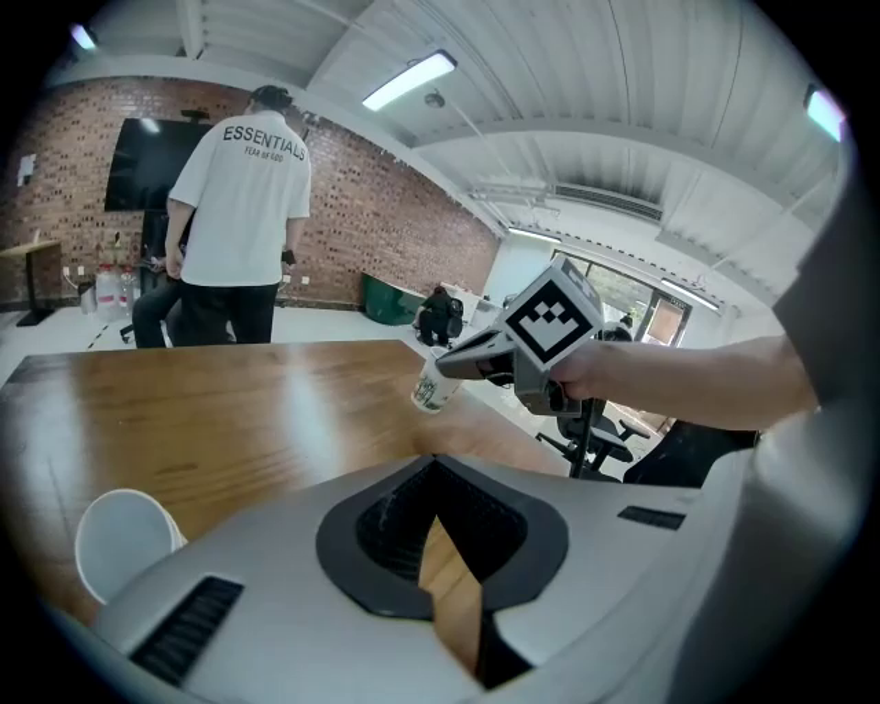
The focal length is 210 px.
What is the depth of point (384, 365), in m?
0.512
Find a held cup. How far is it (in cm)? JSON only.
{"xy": [433, 388], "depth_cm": 29.7}
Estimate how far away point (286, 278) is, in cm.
225.1
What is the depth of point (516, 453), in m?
0.362
